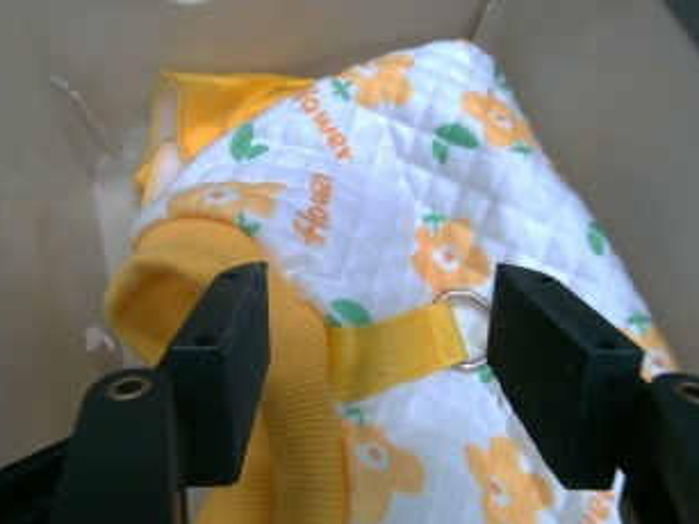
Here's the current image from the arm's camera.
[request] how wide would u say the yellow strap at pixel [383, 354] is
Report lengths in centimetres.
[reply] 1.7 cm
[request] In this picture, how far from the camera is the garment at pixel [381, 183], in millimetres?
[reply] 160 mm
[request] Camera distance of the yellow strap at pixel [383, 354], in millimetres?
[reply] 132 mm
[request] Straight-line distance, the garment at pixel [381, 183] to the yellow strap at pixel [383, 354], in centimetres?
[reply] 5.8 cm
